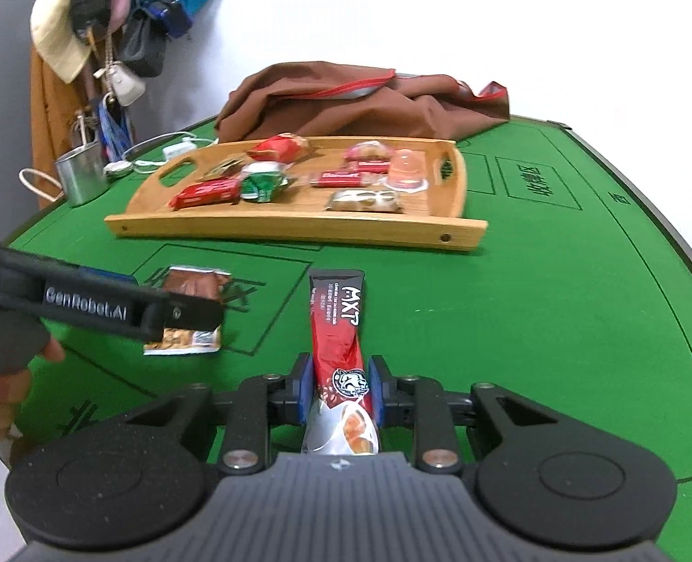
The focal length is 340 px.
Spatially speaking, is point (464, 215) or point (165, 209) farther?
point (165, 209)

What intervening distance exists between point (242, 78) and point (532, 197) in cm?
92.8

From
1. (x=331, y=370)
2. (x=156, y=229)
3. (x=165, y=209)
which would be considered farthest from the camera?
(x=165, y=209)

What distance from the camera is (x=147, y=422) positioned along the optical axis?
0.068 metres

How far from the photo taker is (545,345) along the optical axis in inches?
7.15

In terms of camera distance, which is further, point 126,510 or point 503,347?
point 503,347

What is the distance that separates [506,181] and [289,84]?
34.0 cm

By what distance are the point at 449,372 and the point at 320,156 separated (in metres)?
0.348

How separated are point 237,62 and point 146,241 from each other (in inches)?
33.53

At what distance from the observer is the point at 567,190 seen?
0.367 meters

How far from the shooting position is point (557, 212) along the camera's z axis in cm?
31.8

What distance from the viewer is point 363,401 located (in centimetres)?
12.3

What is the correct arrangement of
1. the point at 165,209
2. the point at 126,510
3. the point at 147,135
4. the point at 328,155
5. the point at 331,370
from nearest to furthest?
the point at 126,510
the point at 331,370
the point at 165,209
the point at 328,155
the point at 147,135

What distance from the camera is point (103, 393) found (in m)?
0.162

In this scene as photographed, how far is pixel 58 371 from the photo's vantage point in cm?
17.3

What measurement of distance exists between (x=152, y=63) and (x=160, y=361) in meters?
0.900

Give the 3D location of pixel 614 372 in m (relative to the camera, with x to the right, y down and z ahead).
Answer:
(0.166, 0.057, 0.157)

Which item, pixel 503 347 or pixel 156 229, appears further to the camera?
pixel 156 229

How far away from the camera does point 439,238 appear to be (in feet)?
0.826

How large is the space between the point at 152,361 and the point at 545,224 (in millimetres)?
354

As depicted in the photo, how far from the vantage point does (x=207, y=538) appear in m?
0.036

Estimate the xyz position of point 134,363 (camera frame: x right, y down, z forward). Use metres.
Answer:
(-0.134, 0.053, 0.183)

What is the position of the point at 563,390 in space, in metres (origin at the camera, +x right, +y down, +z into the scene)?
(0.121, 0.061, 0.155)
